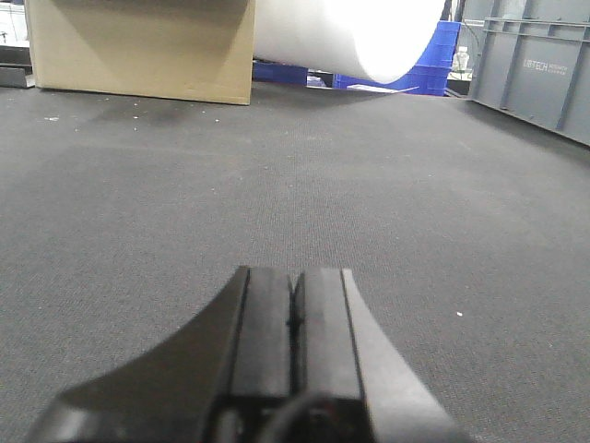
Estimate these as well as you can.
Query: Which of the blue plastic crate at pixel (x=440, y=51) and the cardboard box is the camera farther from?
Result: blue plastic crate
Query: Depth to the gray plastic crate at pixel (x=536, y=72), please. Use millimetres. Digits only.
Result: 1031
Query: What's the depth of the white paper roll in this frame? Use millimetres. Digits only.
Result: 1124
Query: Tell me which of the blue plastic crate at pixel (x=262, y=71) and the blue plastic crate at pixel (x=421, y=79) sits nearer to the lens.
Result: blue plastic crate at pixel (x=262, y=71)
